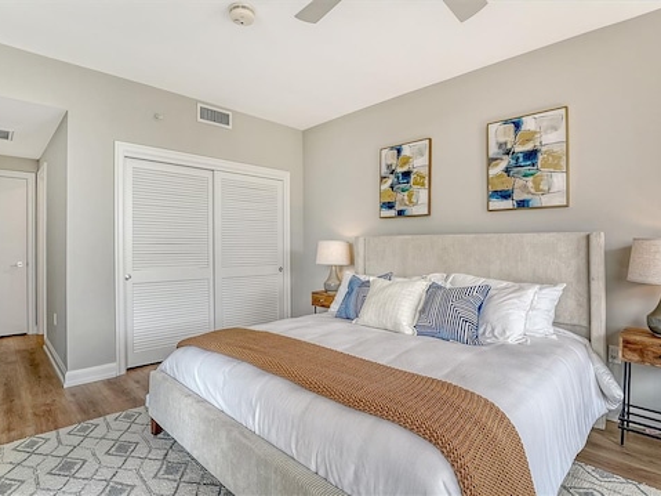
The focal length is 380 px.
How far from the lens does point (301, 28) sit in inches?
103

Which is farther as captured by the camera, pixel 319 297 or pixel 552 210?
pixel 319 297

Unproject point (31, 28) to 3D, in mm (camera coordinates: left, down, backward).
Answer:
(2078, -1525, -2648)

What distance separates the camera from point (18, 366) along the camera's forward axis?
3748mm

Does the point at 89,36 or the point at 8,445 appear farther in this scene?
the point at 89,36

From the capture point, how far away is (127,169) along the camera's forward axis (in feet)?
11.5

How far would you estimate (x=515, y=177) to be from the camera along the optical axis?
2.96m

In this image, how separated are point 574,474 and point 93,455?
2.62 m

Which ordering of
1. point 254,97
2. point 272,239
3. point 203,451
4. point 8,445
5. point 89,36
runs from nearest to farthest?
point 203,451 < point 8,445 < point 89,36 < point 254,97 < point 272,239

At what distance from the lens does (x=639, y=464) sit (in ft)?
6.73

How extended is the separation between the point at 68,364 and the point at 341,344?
250 cm

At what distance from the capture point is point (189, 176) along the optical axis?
3921 mm

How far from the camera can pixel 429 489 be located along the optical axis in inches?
42.1

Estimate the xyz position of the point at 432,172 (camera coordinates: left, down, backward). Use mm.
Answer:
(-956, -708, -3531)

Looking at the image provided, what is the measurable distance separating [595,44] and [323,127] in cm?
279

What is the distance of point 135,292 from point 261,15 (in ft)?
8.65

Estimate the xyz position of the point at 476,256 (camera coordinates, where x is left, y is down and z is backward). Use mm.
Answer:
(-1180, 66, -3045)

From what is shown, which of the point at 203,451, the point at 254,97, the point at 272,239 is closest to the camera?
the point at 203,451

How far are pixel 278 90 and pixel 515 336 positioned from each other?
298cm

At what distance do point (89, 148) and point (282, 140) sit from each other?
2.13m

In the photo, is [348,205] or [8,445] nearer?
[8,445]

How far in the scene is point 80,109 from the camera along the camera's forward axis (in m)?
3.22

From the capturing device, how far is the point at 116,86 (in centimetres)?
341
